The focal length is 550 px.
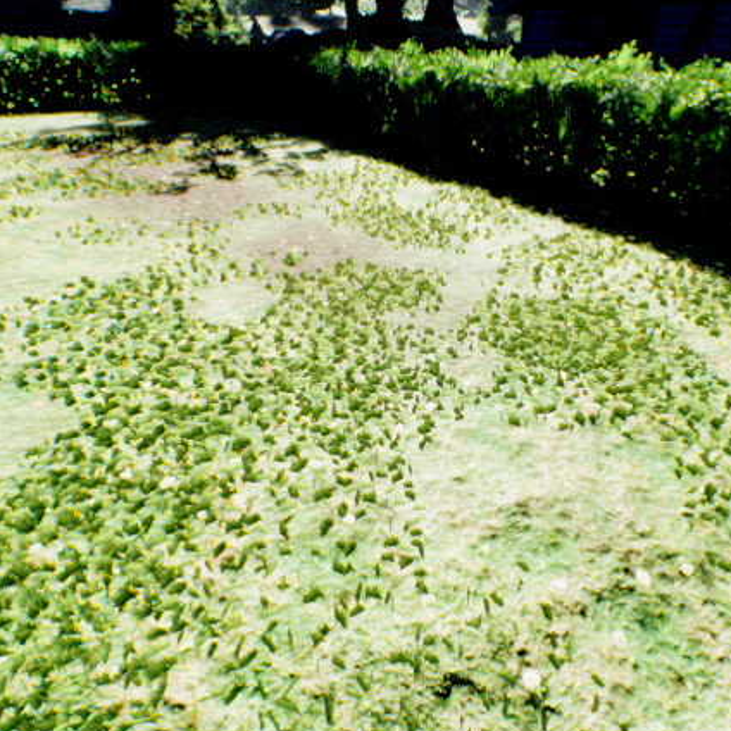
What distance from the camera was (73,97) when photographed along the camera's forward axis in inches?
933

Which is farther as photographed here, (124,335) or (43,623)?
(124,335)

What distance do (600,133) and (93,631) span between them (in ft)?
33.8

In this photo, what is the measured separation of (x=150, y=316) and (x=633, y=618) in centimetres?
565

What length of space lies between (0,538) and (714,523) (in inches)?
181

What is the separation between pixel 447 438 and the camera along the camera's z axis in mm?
4270

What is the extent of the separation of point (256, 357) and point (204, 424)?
3.47ft

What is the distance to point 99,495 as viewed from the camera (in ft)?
13.3

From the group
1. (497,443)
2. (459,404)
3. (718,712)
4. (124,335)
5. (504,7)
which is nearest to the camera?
(718,712)

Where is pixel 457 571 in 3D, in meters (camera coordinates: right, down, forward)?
(0.57, 1.24, 3.27)

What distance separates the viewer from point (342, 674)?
111 inches

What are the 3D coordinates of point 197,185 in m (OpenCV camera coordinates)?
(-3.42, -3.78, 12.22)

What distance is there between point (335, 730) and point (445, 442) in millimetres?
2111

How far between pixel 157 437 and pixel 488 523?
100 inches

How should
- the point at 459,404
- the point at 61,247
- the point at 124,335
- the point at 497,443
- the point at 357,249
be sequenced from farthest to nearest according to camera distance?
the point at 61,247
the point at 357,249
the point at 124,335
the point at 459,404
the point at 497,443

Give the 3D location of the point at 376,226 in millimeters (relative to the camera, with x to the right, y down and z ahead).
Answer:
(238, -2263, 9086)

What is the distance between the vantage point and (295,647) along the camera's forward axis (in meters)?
2.92

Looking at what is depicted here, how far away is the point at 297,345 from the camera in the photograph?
5.57 metres

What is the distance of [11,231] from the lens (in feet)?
32.1

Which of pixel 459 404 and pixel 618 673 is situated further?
pixel 459 404

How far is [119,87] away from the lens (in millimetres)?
25852

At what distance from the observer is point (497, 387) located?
15.6 feet

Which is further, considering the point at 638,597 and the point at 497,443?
the point at 497,443
